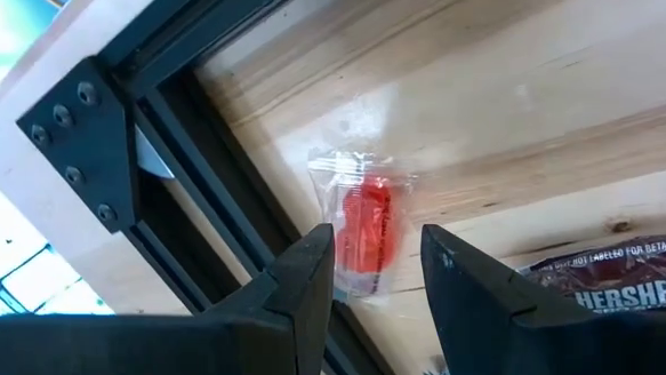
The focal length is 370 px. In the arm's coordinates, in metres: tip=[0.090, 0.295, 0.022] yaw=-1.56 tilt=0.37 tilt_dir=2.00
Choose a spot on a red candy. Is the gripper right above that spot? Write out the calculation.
Red candy: at (366, 232)
Spot straight below the gripper: (407, 187)
Gap right in the picture ≈ -0.012 m
Gap up in the picture ≈ -0.018 m
Picture right, in the arm's axes = (cos(yaw), sin(yaw)) = (cos(-1.56), sin(-1.56)) = (0.011, -1.000)
Picture up, in the arm's axes = (-sin(yaw), cos(yaw)) = (1.000, 0.011)
Move = gap right × picture right + gap up × picture up = -0.012 × (0.011, -1.000) + (-0.018) × (1.000, 0.011) = (-0.018, 0.012) m
Goal = tip + move = (0.090, 0.295) + (-0.018, 0.012) = (0.072, 0.307) m
Distance to move = √((-0.018)² + 0.012²) = 0.022 m
Lined up (within 0.02 m)? 0.022 ≥ 0.02, so no
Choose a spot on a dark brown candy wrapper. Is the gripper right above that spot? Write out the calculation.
Dark brown candy wrapper: at (625, 285)
Spot straight below the gripper: (407, 187)
Gap right in the picture ≈ 0.073 m
Gap up in the picture ≈ -0.014 m
Picture right, in the arm's axes = (cos(yaw), sin(yaw)) = (cos(-1.56), sin(-1.56)) = (0.011, -1.000)
Picture up, in the arm's axes = (-sin(yaw), cos(yaw)) = (1.000, 0.011)
Move = gap right × picture right + gap up × picture up = 0.073 × (0.011, -1.000) + (-0.014) × (1.000, 0.011) = (-0.013, -0.073) m
Goal = tip + move = (0.090, 0.295) + (-0.013, -0.073) = (0.077, 0.222) m
Distance to move = √((-0.013)² + (-0.073)²) = 0.074 m
Lined up (within 0.02 m)? 0.074 ≥ 0.02, so no
